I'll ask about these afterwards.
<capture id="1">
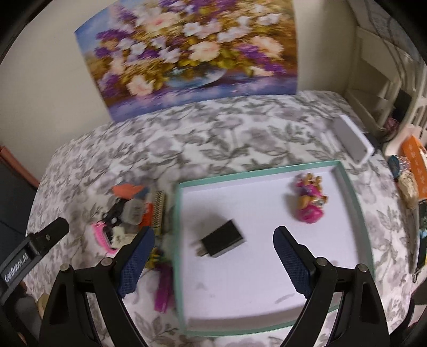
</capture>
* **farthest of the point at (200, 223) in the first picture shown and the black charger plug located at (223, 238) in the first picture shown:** the point at (200, 223) in the first picture shown
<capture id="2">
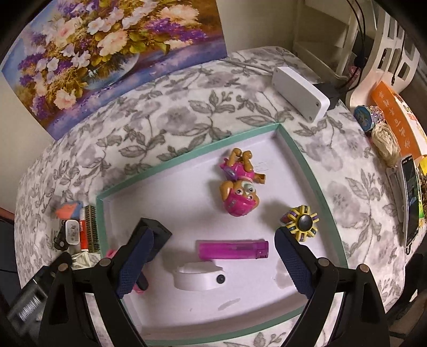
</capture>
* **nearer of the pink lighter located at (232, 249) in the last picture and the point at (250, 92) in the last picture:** the pink lighter located at (232, 249) in the last picture
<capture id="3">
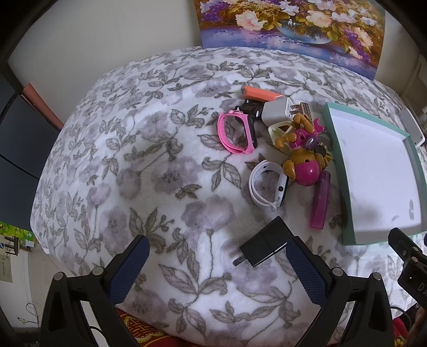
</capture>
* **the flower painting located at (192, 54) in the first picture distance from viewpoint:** 0.312 m
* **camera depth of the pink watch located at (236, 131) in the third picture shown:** 0.241 m
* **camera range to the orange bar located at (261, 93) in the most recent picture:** 0.230 m
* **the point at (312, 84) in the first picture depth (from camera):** 0.395 m
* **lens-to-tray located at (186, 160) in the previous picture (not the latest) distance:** 0.212 m
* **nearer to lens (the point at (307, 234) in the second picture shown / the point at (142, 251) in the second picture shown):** the point at (142, 251) in the second picture shown
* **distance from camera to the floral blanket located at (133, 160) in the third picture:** 0.252 m
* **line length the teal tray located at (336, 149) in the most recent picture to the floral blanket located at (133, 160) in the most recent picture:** 0.324 m
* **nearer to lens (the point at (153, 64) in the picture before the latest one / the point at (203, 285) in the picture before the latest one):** the point at (203, 285) in the picture before the latest one
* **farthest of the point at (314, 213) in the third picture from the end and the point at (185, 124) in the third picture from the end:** the point at (185, 124) in the third picture from the end
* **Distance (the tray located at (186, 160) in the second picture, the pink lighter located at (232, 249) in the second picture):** 0.125 m
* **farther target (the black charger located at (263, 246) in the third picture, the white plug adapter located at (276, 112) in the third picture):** the white plug adapter
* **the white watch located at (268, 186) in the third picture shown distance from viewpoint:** 0.205 m
